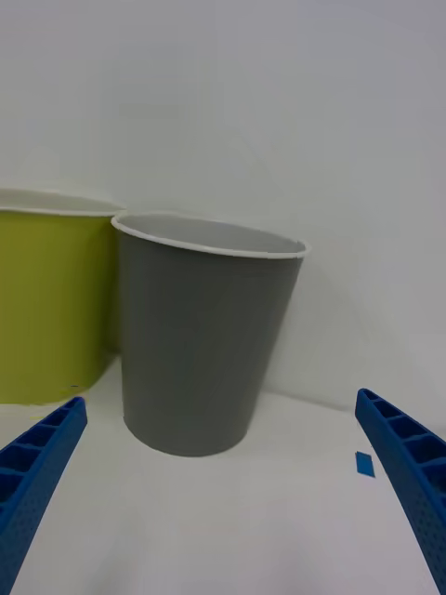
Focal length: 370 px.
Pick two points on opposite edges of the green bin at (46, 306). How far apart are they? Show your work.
Actual size ≈ 28.4 cm
Edges: (59, 194), (59, 402)
Size in pixels = 402 - 194 = 208 px
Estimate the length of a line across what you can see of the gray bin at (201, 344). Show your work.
Actual size ≈ 27.9 cm
Edges: (171, 453), (212, 221)
Size in pixels = √((212 - 171)² + (453 - 221)²) = 236 px
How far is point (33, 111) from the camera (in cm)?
49.1
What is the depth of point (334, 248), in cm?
46.5
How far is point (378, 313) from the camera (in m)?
0.479
